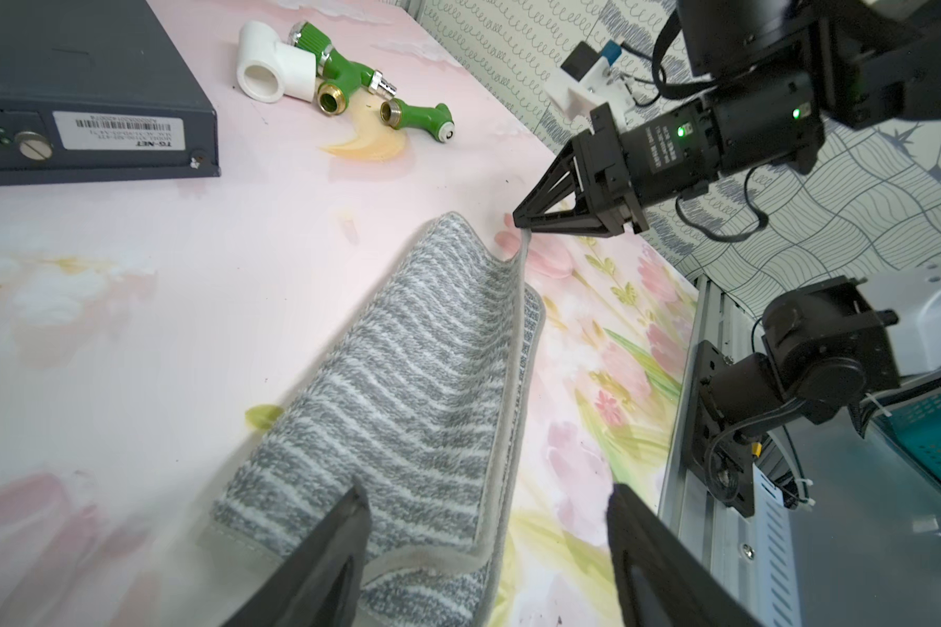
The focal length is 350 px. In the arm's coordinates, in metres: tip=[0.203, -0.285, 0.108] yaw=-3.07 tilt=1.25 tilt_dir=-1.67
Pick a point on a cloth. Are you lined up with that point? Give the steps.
Cloth: at (406, 370)
Where the gripper would land if lowered straight down: (403, 558)
Gap right in the picture ≈ -0.011 m
Gap up in the picture ≈ 0.089 m
Picture right, in the arm's axes = (cos(yaw), sin(yaw)) = (cos(-3.07), sin(-3.07)) = (-0.997, -0.072)
Picture up, in the arm's axes = (-sin(yaw), cos(yaw)) = (0.072, -0.997)
Move = gap right · picture right + gap up · picture up = -0.011 · (-0.997, -0.072) + 0.089 · (0.072, -0.997) = (0.017, -0.088) m
Target = tip + move = (0.203, -0.285) + (0.017, -0.088) = (0.220, -0.373) m
Length of the move = √(0.017² + (-0.088)²) = 0.090 m
Lined up (within 0.02 m)? 0.090 ≥ 0.02, so no
